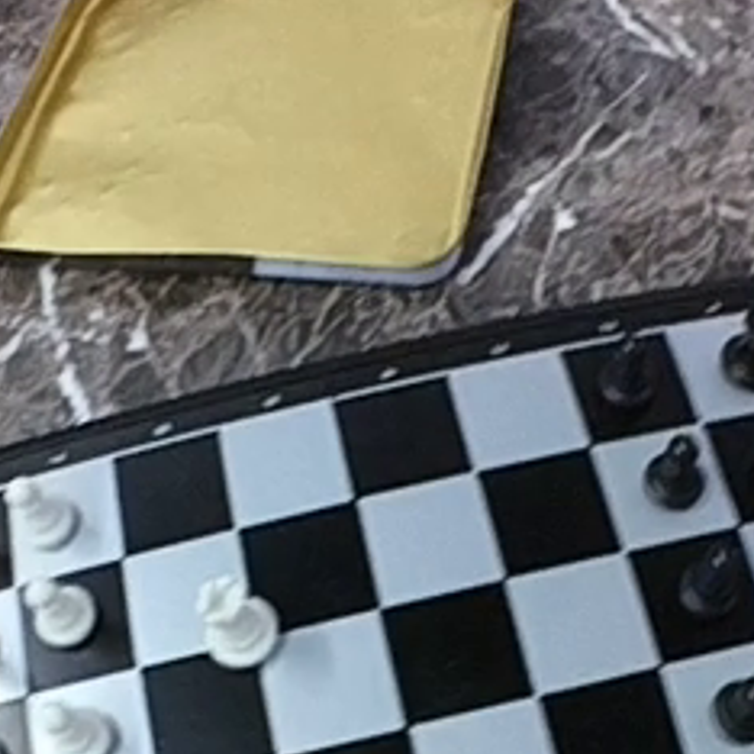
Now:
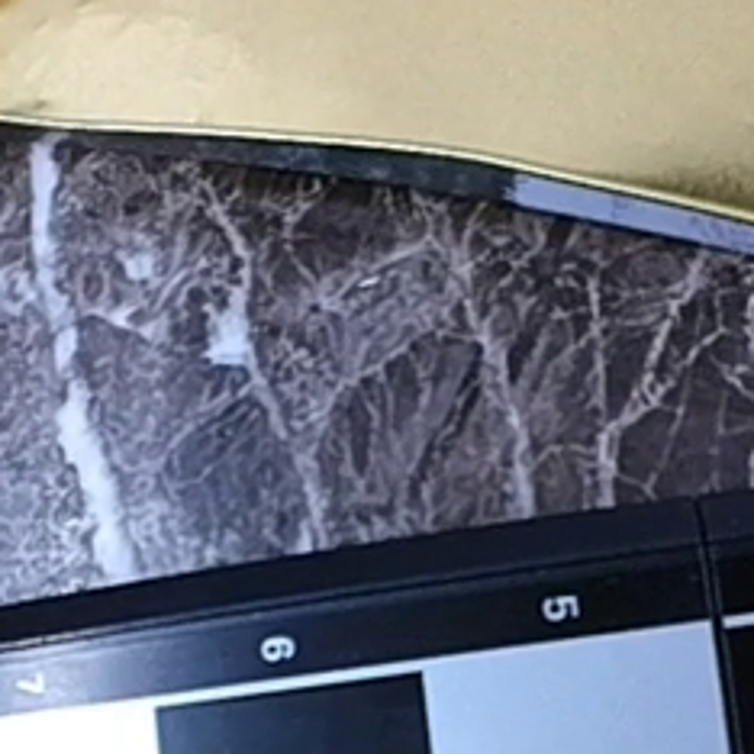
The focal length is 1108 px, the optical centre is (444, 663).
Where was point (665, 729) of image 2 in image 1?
[314, 437]
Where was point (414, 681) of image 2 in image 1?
[215, 436]
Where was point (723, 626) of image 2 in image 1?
[335, 400]
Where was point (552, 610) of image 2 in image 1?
[269, 402]
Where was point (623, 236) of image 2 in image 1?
[303, 283]
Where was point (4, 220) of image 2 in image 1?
[28, 300]
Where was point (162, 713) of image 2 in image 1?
[115, 460]
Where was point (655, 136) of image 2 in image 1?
[318, 243]
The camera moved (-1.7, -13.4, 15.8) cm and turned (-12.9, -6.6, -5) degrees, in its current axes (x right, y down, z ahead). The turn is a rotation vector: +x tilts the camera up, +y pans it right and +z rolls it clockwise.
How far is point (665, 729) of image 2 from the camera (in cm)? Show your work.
Match in image 1: (314, 437)
Lens distortion: small
Corrected for the turn = (314, 437) rotated by (12.9, 6.6, 5) degrees = (471, 156)
Parallax in y = 156 − 729 = -573 px
Pixels from centre = 156 − 663 = -507 px
Depth = (focal length × move down − pixels from centre × move ahead) ÷ parallax = (1108 × (-13.4) − (-507) × 15.8) ÷ (-573) = (-14847.2 − (-8010.6)) ÷ (-573) = -6836.6 ÷ (-573) = 11.9 cm
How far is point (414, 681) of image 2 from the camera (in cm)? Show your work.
Match in image 1: (215, 436)
Lens distortion: small
Corrected for the turn = (215, 436) rotated by (12.9, 6.6, 5) degrees = (367, 150)
Parallax in y = 150 − 681 = -531 px
Pixels from centre = 150 − 663 = -513 px
Depth = (focal length × move down − pixels from centre × move ahead) ÷ parallax = (1108 × (-13.4) − (-513) × 15.8) ÷ (-531) = (-14847.2 − (-8105.4)) ÷ (-531) = -6741.8 ÷ (-531) = 12.7 cm
